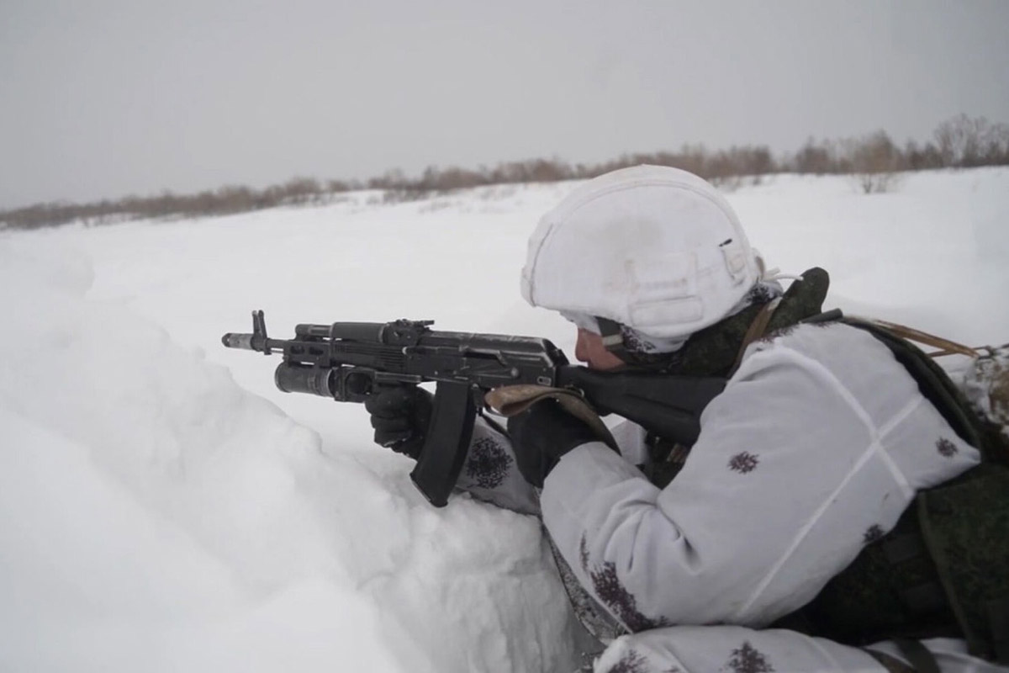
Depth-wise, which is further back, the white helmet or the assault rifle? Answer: the assault rifle
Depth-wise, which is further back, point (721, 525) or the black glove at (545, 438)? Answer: the black glove at (545, 438)
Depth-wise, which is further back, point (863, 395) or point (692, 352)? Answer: point (692, 352)
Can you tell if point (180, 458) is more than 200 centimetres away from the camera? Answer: no
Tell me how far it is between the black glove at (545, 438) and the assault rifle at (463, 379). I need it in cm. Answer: roughly 25.3 centimetres
